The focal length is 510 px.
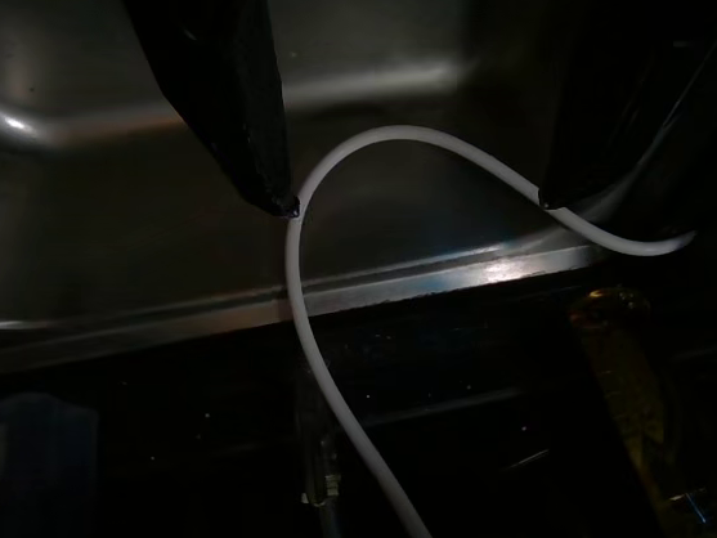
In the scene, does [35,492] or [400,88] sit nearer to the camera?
[35,492]

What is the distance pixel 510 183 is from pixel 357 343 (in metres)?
0.184

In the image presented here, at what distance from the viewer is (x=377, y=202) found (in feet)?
1.383

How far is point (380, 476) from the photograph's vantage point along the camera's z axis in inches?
12.69

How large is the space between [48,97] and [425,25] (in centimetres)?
32.0

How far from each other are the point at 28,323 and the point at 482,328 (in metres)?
0.356

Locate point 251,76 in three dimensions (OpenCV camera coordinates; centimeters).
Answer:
(-1.6, -2.8, 7.5)

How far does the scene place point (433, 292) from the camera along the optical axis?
1.348 ft

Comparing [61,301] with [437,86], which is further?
[437,86]

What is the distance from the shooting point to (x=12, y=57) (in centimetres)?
38.3

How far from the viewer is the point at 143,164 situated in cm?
43.0

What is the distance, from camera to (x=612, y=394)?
41.0cm

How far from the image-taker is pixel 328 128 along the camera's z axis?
0.460 m

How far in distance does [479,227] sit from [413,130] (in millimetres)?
100

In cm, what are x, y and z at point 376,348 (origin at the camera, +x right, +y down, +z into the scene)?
(1.5, 7.0, 44.4)

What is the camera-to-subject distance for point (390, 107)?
46.7 centimetres

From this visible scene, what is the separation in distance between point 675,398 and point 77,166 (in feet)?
1.753

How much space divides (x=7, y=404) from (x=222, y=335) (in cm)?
16.5

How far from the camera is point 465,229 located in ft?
1.332

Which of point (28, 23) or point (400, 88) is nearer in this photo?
point (28, 23)

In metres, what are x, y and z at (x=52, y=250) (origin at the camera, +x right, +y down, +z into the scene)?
(-0.230, -0.014, 0.385)
